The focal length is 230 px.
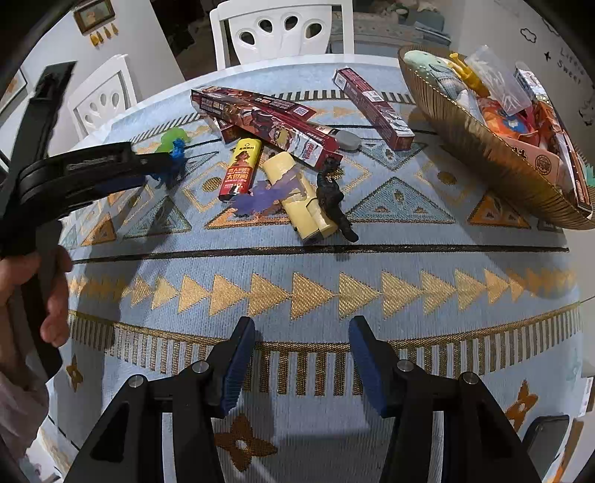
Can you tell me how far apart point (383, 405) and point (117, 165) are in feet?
0.70

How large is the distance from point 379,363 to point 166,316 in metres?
0.14

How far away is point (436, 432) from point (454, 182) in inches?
7.20

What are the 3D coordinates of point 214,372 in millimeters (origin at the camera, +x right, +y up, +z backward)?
(-31, -40, -72)

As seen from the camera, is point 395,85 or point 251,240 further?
point 395,85

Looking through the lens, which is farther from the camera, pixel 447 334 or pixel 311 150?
pixel 311 150

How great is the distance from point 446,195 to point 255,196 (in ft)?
0.48

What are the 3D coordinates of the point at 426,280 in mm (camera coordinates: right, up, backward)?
(76, -11, -124)

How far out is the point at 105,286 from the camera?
0.15 meters

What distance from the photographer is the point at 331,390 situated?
10.8cm

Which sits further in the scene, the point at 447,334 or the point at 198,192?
the point at 198,192

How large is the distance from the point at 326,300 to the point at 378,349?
4.8 cm

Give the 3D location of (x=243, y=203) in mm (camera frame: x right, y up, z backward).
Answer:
(-41, 43, -161)

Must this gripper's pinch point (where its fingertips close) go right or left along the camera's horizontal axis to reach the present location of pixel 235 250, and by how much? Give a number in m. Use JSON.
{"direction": "left", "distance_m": 0.044}

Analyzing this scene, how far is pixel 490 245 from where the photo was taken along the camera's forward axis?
12.6cm

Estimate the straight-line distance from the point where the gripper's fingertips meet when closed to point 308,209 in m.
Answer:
0.07

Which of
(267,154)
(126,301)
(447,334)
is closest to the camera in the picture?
(447,334)

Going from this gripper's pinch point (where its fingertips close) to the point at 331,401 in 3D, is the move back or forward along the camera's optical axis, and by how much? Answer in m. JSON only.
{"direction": "back", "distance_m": 0.024}

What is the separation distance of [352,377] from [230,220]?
0.425 feet

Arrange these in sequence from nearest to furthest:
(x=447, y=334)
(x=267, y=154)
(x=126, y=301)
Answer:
(x=447, y=334) → (x=126, y=301) → (x=267, y=154)

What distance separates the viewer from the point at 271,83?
24.2cm

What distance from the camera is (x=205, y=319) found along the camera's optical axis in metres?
0.13

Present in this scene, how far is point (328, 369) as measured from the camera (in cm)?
11.3

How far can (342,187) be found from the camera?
15.8 centimetres

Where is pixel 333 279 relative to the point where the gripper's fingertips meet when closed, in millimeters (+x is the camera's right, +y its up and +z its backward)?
(18, 27, -4)

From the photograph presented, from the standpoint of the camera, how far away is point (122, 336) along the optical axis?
0.440 ft

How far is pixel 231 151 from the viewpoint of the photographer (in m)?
0.19
